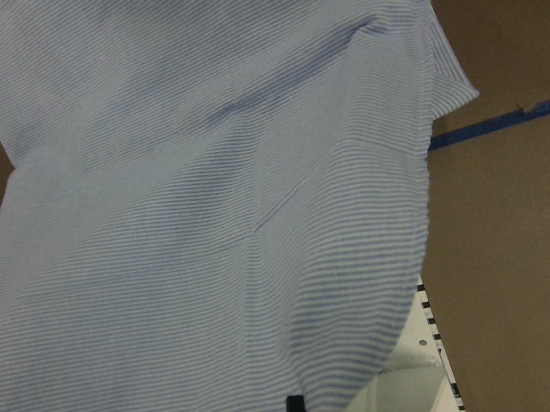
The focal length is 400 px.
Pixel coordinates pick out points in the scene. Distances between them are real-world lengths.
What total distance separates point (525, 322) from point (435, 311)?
7.5 cm

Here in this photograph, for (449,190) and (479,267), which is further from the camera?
(479,267)

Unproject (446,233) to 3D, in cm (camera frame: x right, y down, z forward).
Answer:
(14.0, 2.3, 32.8)

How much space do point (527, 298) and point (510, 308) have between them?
0.053 feet

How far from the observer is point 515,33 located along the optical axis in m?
0.257

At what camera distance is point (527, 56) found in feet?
0.855

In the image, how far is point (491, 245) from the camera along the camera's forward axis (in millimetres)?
323

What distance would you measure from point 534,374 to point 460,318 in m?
0.091

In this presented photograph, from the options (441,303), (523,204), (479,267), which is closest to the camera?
(523,204)

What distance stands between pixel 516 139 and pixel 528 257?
101 millimetres

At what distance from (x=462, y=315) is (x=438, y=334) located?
30mm

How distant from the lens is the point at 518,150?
28.8cm

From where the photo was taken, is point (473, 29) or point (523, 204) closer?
point (473, 29)

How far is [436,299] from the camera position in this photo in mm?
356

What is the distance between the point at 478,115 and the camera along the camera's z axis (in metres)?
0.283

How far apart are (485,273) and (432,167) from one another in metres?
0.107

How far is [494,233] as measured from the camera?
31.9cm

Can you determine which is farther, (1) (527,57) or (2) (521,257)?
(2) (521,257)

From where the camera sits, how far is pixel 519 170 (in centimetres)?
29.3

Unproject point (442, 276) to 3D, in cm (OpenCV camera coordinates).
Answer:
(14.4, 6.3, 34.6)

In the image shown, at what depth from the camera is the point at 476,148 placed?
29.4 centimetres

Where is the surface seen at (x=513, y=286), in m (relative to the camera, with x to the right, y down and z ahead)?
(0.200, 0.069, 0.334)

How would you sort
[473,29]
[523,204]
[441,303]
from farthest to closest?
[441,303] > [523,204] > [473,29]
